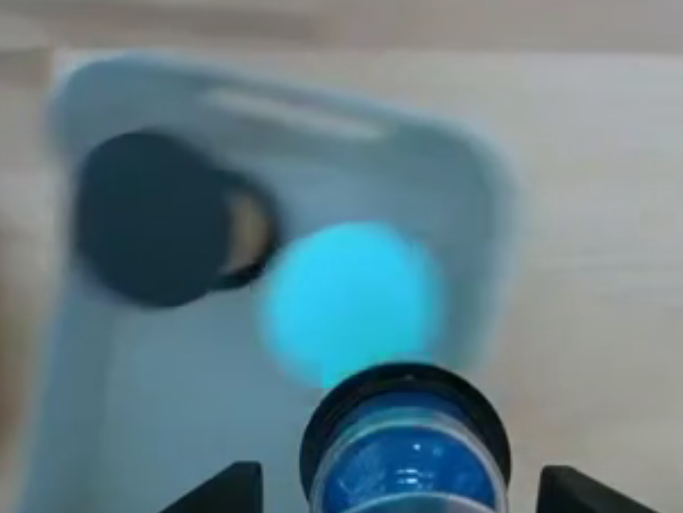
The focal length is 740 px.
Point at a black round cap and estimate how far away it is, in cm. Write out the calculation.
Position in the image: (153, 214)
Edges: (122, 298), (208, 156)
Span in the image = sqrt((208 - 122)^2 + (298 - 156)^2) = 166 px
Actual span: about 4.3 cm
Distance from the camera = focal length * actual span / span in the image = 740 * 4.3 / 166 = 19.2 cm
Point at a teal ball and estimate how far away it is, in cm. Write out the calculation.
Position in the image: (350, 300)
Edges: (262, 326), (436, 274)
Span in the image = sqrt((436 - 262)^2 + (326 - 274)^2) = 182 px
Actual span: about 4.8 cm
Distance from the camera = focal length * actual span / span in the image = 740 * 4.8 / 182 = 19.5 cm
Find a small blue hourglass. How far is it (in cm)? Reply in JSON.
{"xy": [402, 439], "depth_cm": 10.9}
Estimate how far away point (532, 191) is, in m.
0.284
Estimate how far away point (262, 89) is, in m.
0.285
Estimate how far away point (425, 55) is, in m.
0.280
